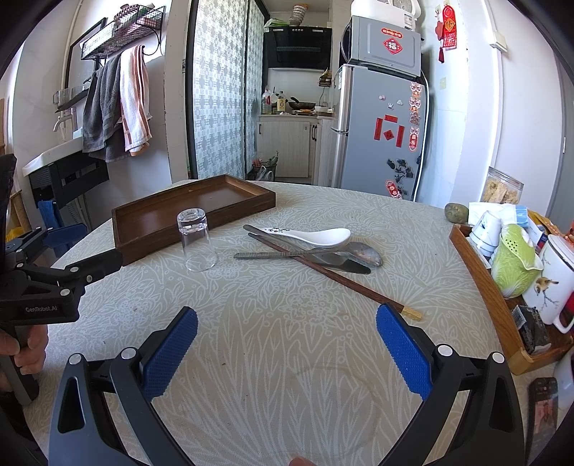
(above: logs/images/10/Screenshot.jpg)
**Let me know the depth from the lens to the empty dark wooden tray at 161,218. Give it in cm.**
Depth: 33.4 centimeters.

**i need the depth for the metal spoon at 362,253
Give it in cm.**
Depth: 27.8 centimeters.

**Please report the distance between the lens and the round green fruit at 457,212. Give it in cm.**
Depth: 36.5 centimeters.

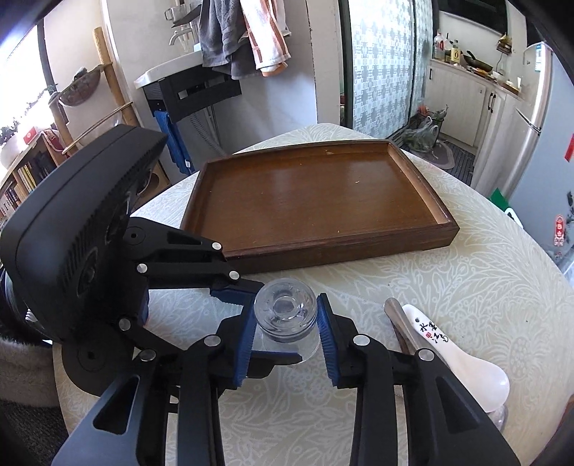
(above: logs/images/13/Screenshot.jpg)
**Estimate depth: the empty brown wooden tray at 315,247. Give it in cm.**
I'd estimate 17.4 centimeters.

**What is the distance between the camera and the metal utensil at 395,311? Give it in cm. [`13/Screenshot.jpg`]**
It's roughly 15.2 centimeters from the lens.

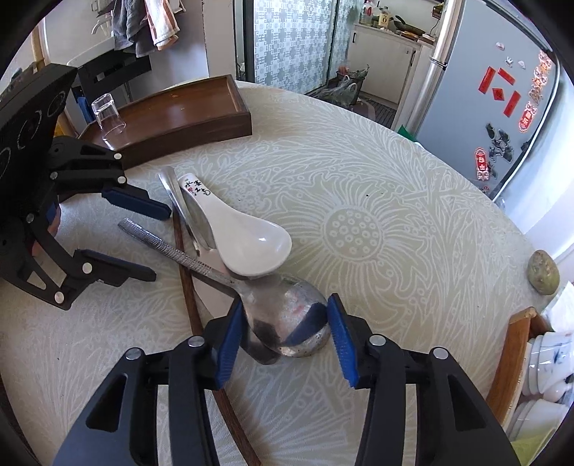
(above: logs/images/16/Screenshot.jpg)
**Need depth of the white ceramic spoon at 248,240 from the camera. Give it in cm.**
Estimated at 13.1 centimeters.

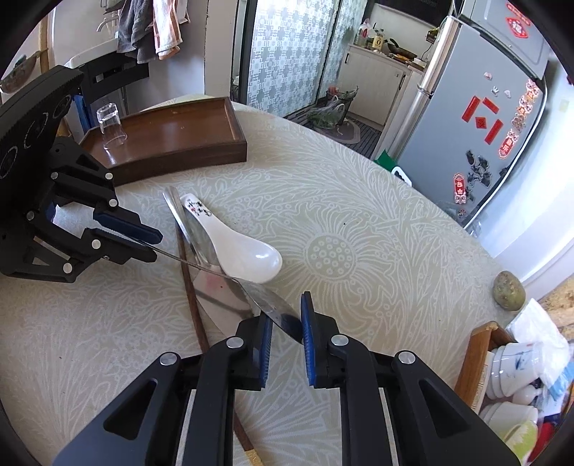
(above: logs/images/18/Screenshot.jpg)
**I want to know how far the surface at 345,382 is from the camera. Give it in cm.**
6.1 centimeters.

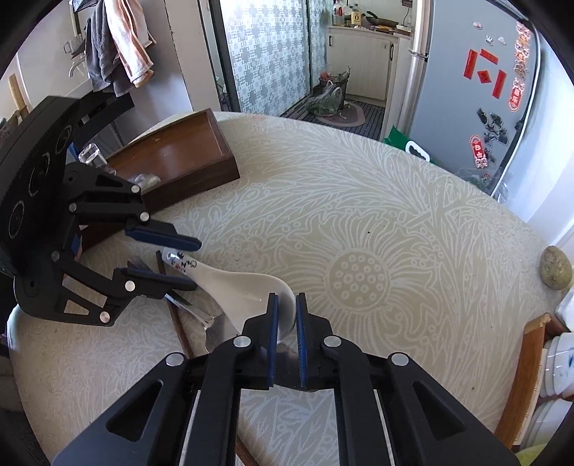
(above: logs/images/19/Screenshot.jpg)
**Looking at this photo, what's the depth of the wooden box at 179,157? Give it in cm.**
It's about 24.3 centimeters away.

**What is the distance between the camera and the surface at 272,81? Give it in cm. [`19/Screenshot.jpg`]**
Close to 97.0 centimeters.

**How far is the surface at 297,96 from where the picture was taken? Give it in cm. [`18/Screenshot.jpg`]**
I'd estimate 123.7 centimeters.

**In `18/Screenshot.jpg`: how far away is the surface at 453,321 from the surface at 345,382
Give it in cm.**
It comes to 19.4 centimeters.

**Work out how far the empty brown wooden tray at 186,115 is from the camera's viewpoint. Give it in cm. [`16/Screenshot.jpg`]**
23.2 centimeters.

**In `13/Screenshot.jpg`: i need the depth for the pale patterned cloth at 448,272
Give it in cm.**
Approximately 16.9 centimeters.

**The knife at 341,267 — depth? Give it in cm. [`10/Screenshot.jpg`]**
Looks like 25.6 centimeters.

